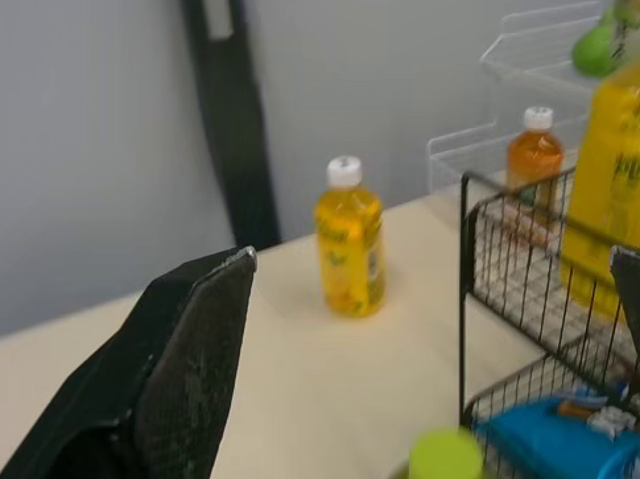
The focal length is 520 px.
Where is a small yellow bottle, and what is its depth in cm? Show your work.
Location: (346, 243)
Edges: (345, 156), (352, 316)
Size in pixels = √((352 - 345)² + (316 - 156)²) = 160 px
True size ≈ 15.9 cm
Depth = focal length · true size / size in pixels = 520 · 15.9 / 160 = 51.7 cm
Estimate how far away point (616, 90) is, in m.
0.228
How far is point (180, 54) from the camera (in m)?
0.635
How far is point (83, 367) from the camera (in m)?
0.063
